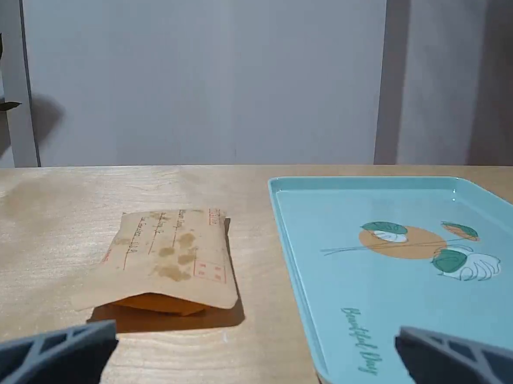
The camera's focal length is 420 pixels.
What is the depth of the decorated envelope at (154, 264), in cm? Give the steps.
Actual size ≈ 8.8 cm
Opposite edges: (93, 270), (230, 258)
Size in pixels = sqrt((230 - 93)^2 + (270 - 258)^2) = 138 px
Distance from the camera = focal length * actual size / size in pixels = 420 * 8.8 / 138 = 26.8 cm
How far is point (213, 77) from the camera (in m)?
1.575
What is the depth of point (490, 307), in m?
0.254
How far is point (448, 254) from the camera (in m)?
0.324
